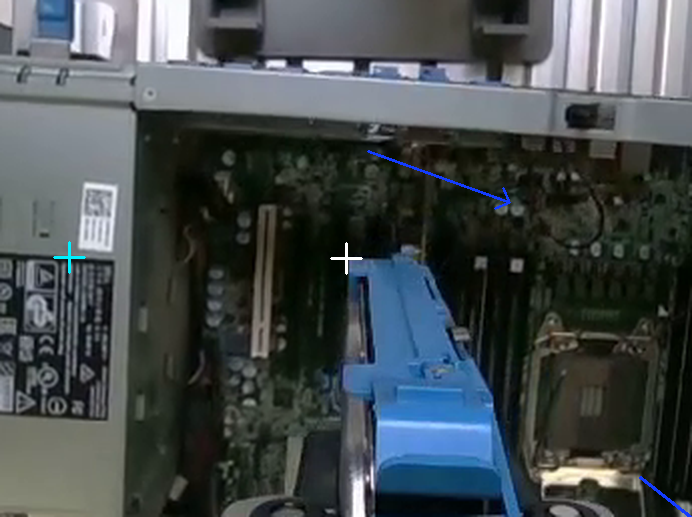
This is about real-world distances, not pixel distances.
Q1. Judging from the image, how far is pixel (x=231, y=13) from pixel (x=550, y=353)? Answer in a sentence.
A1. Pixel (x=231, y=13) and pixel (x=550, y=353) are 26.8 cm apart.

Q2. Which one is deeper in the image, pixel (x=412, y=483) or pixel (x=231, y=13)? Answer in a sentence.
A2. Measured from the camera, the farther of pixel (x=231, y=13) and pixel (x=412, y=483) is pixel (x=231, y=13).

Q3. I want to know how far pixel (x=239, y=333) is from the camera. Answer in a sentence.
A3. The distance from the camera to pixel (x=239, y=333) is 45.4 cm.

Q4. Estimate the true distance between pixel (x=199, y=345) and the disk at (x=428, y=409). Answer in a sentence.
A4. The straight-line distance between pixel (x=199, y=345) and the disk at (x=428, y=409) is 33.5 cm.

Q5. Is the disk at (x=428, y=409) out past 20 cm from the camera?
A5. no

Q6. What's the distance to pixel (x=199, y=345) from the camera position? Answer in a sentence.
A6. The image puts pixel (x=199, y=345) at a depth of 44.7 cm.

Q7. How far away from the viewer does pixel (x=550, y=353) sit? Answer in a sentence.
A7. Pixel (x=550, y=353) is at a depth of 46.6 cm.

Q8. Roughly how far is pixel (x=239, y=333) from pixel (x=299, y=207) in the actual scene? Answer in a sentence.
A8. Between pixel (x=239, y=333) and pixel (x=299, y=207), the distance is 8.0 cm.

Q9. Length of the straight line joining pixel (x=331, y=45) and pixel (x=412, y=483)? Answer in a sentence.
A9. The estimated distance from pixel (x=412, y=483) to pixel (x=331, y=45) is 37.2 cm.

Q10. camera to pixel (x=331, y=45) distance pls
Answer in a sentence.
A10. Along the camera's viewing axis, pixel (x=331, y=45) is 45.6 cm out.

